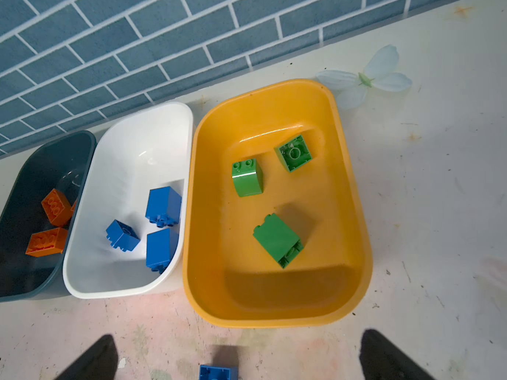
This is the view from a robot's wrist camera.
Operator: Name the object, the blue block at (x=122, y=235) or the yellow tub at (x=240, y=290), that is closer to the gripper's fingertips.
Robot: The yellow tub.
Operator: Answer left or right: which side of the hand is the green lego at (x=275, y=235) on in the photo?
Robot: Right.
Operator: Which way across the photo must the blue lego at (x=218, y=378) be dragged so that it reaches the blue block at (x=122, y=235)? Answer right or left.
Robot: Left.
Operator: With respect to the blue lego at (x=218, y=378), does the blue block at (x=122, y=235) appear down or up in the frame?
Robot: Up.
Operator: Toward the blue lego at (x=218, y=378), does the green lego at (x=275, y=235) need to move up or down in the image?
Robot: Down.
